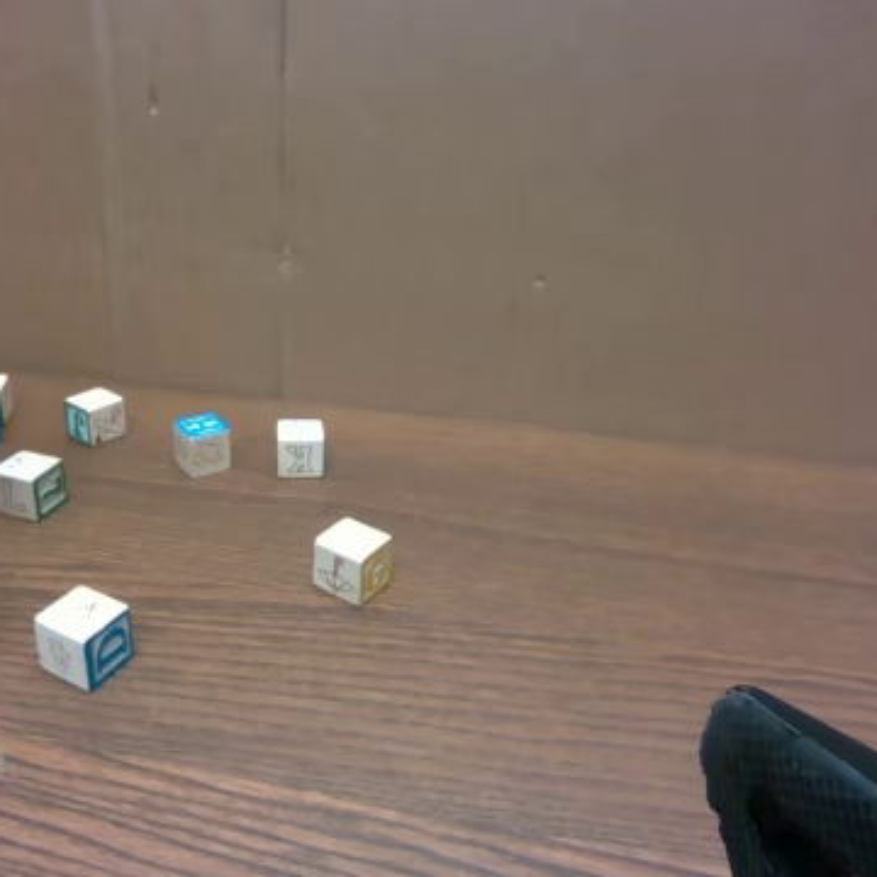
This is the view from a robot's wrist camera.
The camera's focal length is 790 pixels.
> The gripper must shift which way to line up with the block seen at (x=84, y=622), left or right? Answer in JSON.
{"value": "left"}
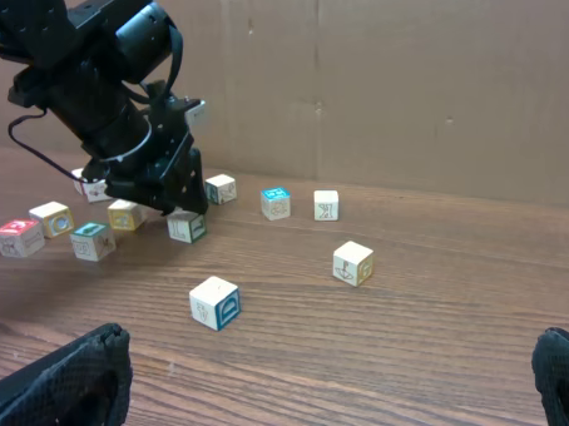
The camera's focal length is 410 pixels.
> The gripper must shift which way to line up with the block seen at (x=214, y=301), left or right? Answer in JSON.
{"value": "left"}
